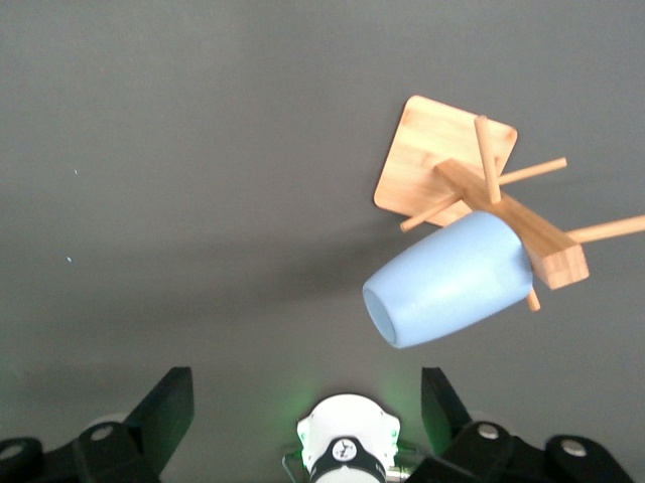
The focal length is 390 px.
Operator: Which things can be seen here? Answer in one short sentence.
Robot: There is a wooden pegged stand, a cup, black gripper parts and a white device.
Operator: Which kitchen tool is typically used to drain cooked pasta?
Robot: A colander
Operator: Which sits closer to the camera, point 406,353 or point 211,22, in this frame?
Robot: Point 211,22.
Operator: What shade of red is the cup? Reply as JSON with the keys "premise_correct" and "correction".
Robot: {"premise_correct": false, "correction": "The cup is pale blue, not red."}
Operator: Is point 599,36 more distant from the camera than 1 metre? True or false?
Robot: False.
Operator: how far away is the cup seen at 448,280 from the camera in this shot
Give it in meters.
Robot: Approximately 0.264 metres.
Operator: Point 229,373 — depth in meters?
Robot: Approximately 0.693 metres.
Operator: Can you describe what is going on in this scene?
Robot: A wooden stand with several pegs is on a plain grey surface, with a pale blue cup beside its post. Black gripper parts reach in from the lower corners, and a white device with a round emblem is at the bottom between them.
